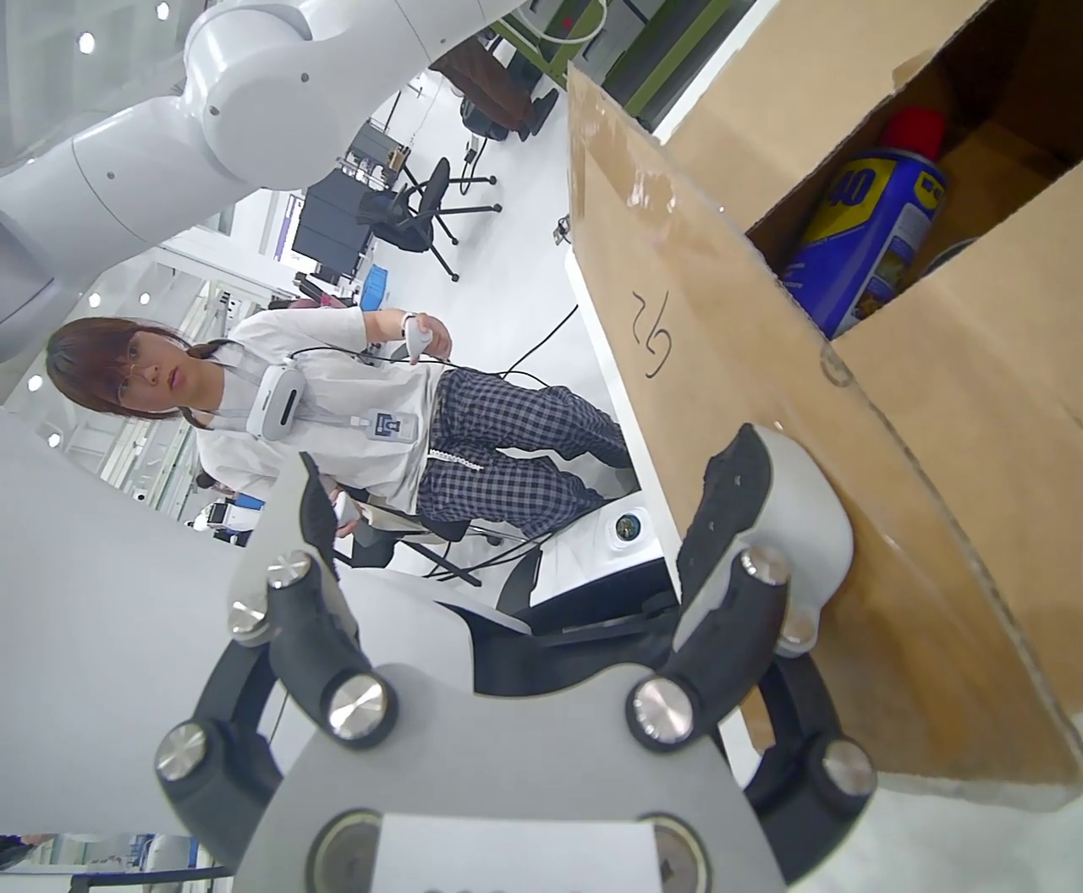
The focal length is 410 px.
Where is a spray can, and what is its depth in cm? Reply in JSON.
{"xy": [870, 224], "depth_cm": 21.0}
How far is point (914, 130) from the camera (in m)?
0.21
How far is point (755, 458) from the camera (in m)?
0.09
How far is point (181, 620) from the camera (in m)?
0.26
